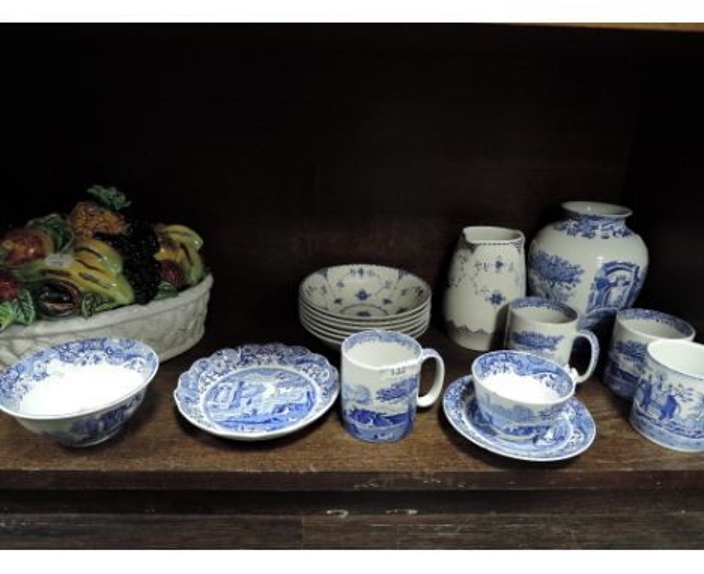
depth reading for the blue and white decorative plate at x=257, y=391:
86.8cm.
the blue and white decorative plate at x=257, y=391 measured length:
17.2cm.
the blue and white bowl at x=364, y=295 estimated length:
16.0cm.
